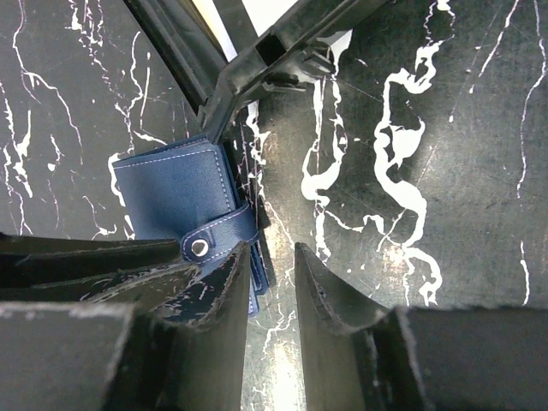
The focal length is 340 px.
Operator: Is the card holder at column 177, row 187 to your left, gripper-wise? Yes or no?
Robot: yes
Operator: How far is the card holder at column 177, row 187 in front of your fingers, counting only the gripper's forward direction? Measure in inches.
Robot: about 1.9 inches
